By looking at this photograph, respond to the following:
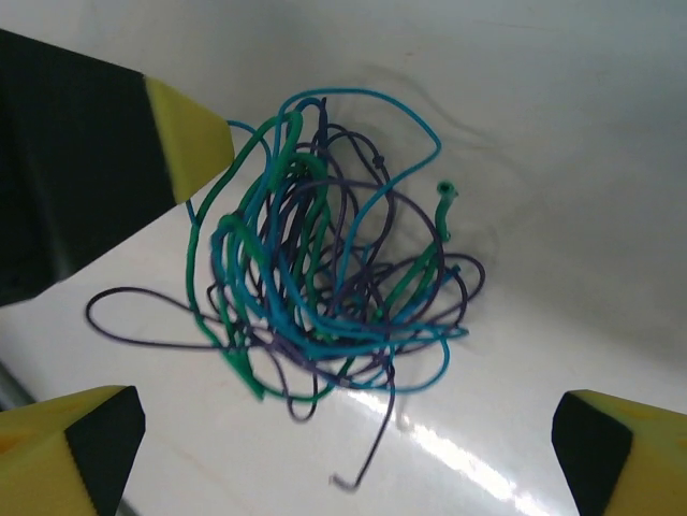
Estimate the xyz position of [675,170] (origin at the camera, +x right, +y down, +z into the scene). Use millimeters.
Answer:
(105, -27, 131)

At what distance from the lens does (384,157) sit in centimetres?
17.6

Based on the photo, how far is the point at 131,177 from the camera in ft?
0.364

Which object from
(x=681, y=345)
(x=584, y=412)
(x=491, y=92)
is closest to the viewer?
(x=584, y=412)

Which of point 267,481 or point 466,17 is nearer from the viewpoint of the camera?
point 466,17

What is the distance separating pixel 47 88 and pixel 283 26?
0.135 metres

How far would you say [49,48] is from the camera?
3.77 inches

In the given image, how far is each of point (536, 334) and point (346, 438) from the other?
0.091m

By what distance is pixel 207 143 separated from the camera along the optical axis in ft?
0.434

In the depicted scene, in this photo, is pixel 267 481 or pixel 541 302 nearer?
pixel 541 302

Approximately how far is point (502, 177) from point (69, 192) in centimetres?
13.7

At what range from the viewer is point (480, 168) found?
0.158m

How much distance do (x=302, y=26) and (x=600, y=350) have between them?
184 mm

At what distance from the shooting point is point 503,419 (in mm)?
153

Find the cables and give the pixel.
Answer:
(311, 290)

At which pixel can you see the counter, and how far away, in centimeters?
(558,129), 14.6 centimeters

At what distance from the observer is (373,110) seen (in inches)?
7.06

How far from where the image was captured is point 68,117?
3.91 inches

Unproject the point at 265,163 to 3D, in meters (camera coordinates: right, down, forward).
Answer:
(-0.036, -0.045, 0.203)
